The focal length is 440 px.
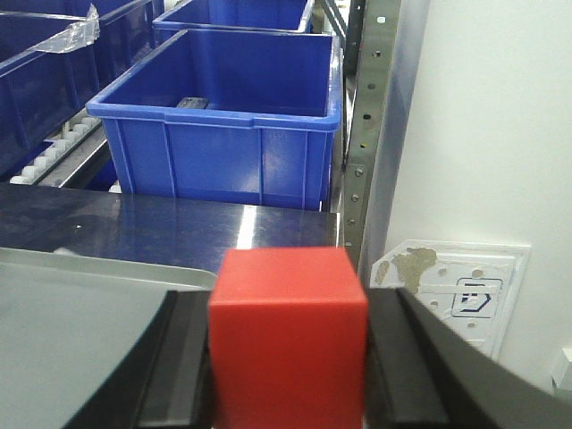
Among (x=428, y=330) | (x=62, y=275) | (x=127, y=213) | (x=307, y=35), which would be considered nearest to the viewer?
(x=428, y=330)

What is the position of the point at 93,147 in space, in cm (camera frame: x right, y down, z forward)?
(-34.5, -9.4, 79.9)

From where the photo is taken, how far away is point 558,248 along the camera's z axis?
2.838ft

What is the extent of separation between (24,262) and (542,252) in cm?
87.6

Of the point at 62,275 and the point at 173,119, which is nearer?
the point at 62,275

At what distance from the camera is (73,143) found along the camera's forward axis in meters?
0.86

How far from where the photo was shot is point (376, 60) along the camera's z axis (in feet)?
2.24

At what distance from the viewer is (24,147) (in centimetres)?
79.0

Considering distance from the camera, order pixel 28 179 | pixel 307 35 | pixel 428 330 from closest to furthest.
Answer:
pixel 428 330 → pixel 28 179 → pixel 307 35

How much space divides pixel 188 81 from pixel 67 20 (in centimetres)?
30.8

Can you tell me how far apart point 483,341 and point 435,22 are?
2.186ft

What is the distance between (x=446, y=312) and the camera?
3.080 ft

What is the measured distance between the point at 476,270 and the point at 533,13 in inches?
18.85

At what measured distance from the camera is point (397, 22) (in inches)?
25.84

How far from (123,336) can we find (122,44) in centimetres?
91.9

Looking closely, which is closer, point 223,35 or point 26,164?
point 26,164

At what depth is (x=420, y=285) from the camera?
91.5cm

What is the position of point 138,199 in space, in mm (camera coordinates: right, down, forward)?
(-213, -1, 646)

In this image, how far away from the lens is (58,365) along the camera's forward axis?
366mm

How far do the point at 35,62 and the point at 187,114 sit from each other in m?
0.39

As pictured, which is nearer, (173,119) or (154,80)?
(173,119)

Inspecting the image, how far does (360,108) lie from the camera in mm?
713

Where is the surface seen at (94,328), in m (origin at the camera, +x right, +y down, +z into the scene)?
(-0.173, 0.116, 0.405)
